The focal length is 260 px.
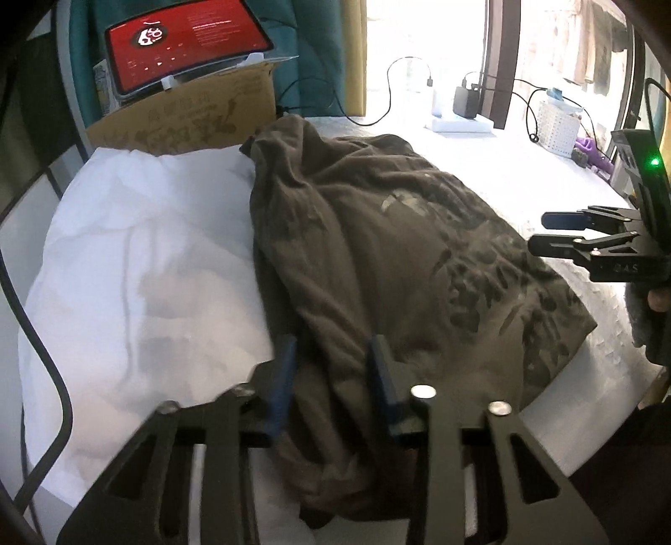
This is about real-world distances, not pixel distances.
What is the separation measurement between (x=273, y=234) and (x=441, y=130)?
416 millimetres

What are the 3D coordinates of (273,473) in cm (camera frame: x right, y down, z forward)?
(-2.6, 8.6, 8.6)

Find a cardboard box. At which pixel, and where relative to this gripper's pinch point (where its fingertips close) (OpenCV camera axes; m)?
(197,117), offset (-0.173, -0.239, 0.121)

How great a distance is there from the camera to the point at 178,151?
0.880 ft

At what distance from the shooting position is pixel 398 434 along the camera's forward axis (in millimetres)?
63

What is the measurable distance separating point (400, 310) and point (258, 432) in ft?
0.331

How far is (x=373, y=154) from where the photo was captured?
237 mm

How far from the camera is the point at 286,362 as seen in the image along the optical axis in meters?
0.094

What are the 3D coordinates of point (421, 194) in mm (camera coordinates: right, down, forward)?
(79, -72, 209)

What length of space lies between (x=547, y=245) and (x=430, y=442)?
18.3 centimetres

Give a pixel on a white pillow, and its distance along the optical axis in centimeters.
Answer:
[139,268], 13.2 centimeters

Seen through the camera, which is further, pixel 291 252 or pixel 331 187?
pixel 331 187

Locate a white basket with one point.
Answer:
(557, 125)

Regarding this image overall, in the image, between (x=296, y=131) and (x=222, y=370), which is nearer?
(x=222, y=370)

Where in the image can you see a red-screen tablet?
(184, 46)

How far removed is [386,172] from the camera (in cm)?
21.8

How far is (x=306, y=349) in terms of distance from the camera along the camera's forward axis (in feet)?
0.399

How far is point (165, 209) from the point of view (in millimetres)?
172

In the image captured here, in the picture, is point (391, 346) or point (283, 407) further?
point (391, 346)

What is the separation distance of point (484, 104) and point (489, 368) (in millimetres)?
670

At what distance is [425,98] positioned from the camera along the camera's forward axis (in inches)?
15.00
